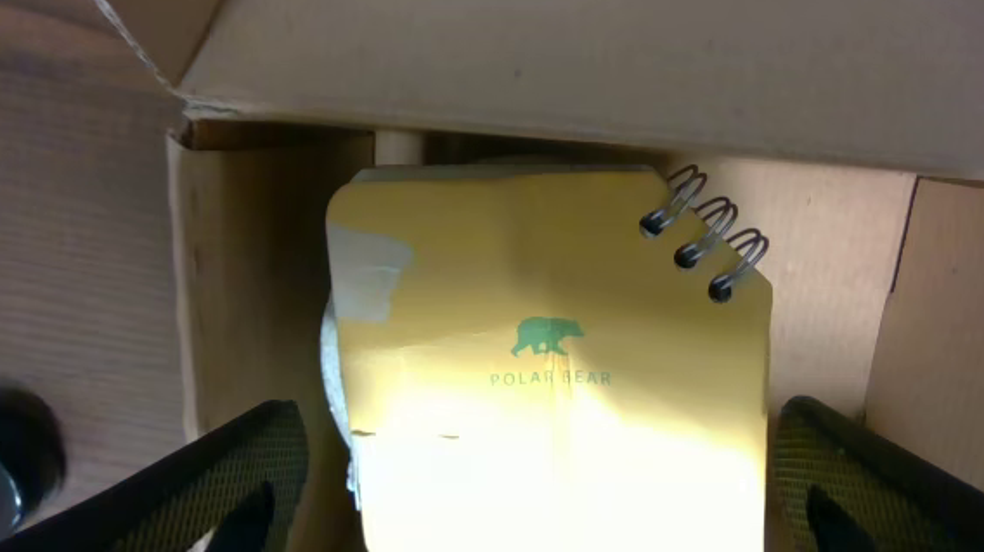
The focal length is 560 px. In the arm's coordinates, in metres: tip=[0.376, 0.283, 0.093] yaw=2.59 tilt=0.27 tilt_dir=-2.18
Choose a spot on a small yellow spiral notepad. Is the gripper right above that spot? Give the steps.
Small yellow spiral notepad: pixel (555, 376)
Going straight down, the gripper lands at: (535, 420)
Error right in the image ≈ 0.004 m
Error up in the image ≈ 0.008 m
Image right, in the arm's axes = (cos(yaw), sin(yaw)) = (cos(2.59), sin(2.59)) = (-0.852, 0.524)
Image up, in the arm's axes = (-sin(yaw), cos(yaw)) = (-0.524, -0.852)
Move = error right * image right + error up * image up = 0.004 * (-0.852, 0.524) + 0.008 * (-0.524, -0.852) = (-0.008, -0.005) m
New position = tip + move = (0.376, 0.283) + (-0.008, -0.005) = (0.368, 0.278) m
Distance to move = sqrt((-0.008)^2 + (-0.005)^2) = 0.009 m
Lined up (within 0.02 m)? 0.009 < 0.02, so yes
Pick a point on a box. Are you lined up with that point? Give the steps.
Box: pixel (886, 56)
Going straight down, the gripper lands at: (535, 420)
Error right in the image ≈ 0.065 m
Error up in the image ≈ 0.067 m
Image right, in the arm's axes = (cos(yaw), sin(yaw)) = (cos(2.59), sin(2.59)) = (-0.852, 0.524)
Image up, in the arm's axes = (-sin(yaw), cos(yaw)) = (-0.524, -0.852)
Move = error right * image right + error up * image up = 0.065 * (-0.852, 0.524) + 0.067 * (-0.524, -0.852) = (-0.090, -0.023) m
New position = tip + move = (0.376, 0.283) + (-0.090, -0.023) = (0.286, 0.260) m
Distance to move = sqrt((-0.090)^2 + (-0.023)^2) = 0.093 m
Lined up (within 0.02 m)? 0.093 >= 0.02, so no
